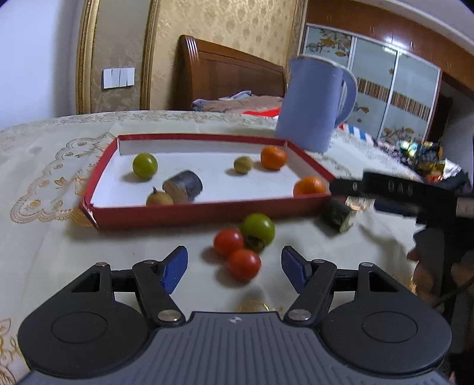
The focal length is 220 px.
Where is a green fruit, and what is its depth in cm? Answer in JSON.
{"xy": [144, 166], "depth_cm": 27.1}
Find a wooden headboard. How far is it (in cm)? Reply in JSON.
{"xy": [228, 74], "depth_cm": 145.5}
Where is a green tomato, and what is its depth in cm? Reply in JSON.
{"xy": [258, 229], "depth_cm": 20.1}
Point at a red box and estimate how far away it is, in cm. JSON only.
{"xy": [204, 211], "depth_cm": 21.2}
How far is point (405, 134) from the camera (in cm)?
266.4
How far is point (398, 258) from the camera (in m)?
0.22
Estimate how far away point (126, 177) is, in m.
0.28
